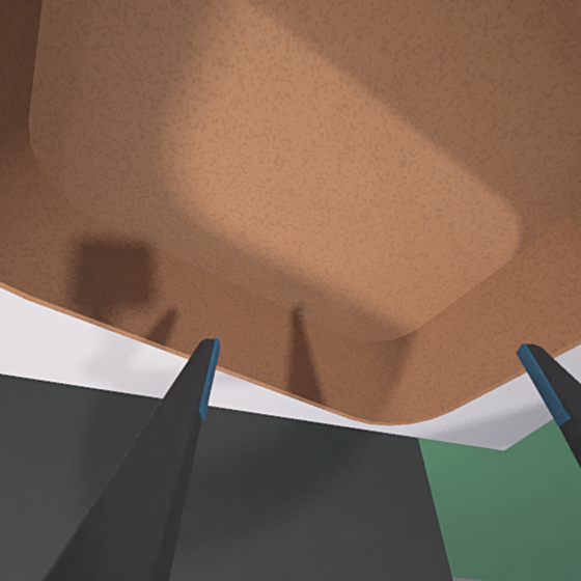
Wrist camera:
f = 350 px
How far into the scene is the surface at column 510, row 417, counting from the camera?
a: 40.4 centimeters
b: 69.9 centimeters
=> a
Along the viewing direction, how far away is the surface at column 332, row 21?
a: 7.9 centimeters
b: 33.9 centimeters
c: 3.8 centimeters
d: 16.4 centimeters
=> d
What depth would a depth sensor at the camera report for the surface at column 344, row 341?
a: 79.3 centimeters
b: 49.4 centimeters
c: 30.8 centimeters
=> c
